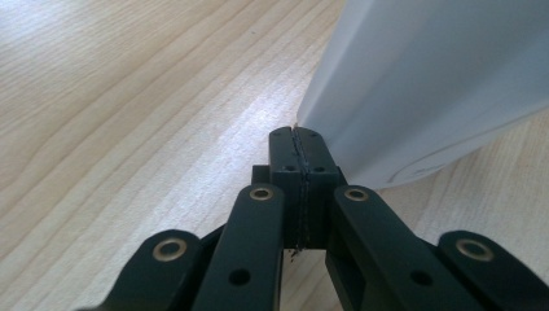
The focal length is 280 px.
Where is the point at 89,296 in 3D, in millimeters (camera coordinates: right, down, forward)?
(-62, 47, 94)

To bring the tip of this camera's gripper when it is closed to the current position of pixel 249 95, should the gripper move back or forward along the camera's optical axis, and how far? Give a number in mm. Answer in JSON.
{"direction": "forward", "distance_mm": 21}

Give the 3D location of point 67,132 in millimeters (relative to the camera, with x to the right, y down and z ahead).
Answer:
(-84, -9, 114)

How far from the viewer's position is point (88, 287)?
0.311ft

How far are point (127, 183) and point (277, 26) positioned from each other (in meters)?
0.108

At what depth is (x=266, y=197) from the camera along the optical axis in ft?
0.242

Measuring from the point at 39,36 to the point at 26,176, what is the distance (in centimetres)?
6.9

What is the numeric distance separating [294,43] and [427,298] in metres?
0.132

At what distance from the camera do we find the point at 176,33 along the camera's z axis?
5.54 inches

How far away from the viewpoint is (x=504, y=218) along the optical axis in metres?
0.125

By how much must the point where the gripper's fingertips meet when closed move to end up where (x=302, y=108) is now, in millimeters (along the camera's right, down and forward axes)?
(3, -23, 15)

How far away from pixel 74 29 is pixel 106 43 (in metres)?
0.018

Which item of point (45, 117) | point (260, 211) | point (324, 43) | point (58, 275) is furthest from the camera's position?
point (324, 43)

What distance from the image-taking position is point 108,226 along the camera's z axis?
10.3 cm

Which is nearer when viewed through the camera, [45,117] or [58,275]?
[58,275]

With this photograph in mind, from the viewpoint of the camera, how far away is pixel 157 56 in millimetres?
134

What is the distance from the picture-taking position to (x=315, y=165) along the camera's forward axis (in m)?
0.085

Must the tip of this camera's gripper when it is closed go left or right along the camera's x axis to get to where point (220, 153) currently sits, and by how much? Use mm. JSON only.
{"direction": "left", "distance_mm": 33}

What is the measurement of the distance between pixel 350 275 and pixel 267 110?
0.266 ft

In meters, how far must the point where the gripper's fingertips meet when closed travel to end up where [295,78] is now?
0.049

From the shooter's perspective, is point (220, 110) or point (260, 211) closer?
point (260, 211)

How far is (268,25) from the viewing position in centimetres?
15.1

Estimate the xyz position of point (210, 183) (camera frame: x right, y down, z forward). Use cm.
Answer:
(-2.6, 1.1, 11.4)

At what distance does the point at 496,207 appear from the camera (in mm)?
126

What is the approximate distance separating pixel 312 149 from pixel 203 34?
0.091 metres

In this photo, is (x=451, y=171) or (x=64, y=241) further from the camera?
(x=451, y=171)

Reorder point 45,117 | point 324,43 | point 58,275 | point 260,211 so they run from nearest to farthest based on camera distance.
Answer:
point 260,211 < point 58,275 < point 45,117 < point 324,43
